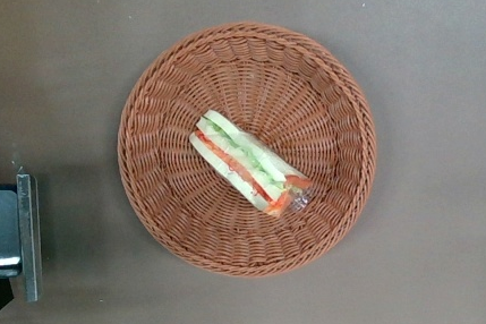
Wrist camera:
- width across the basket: 29.2 cm
